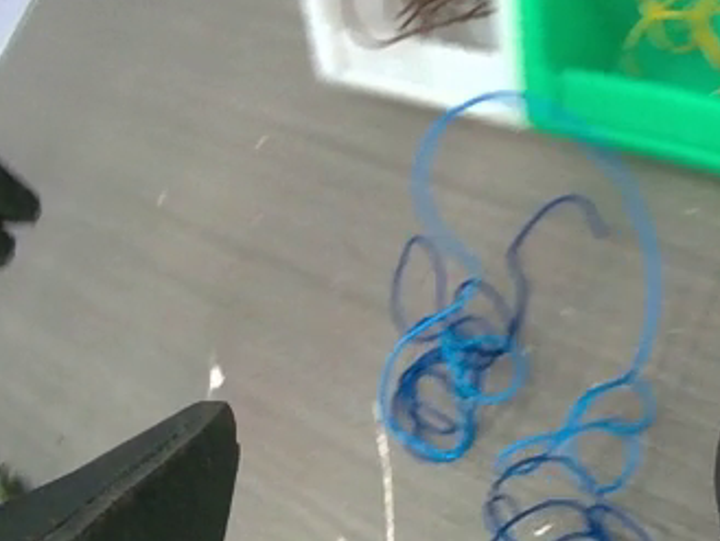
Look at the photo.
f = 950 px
please estimate depth for the surface at column 690, row 49
Answer in millimeters. A rough figure will do. Answer in JSON.
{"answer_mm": 378}
Say the depth of the surface at column 368, row 423. Answer in millimeters. A rough figure will do. Answer in JSON.
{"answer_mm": 413}
For this image, determine the depth of the surface at column 714, row 22. Answer in millimeters. A rough figure will do. Answer in JSON.
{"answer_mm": 374}
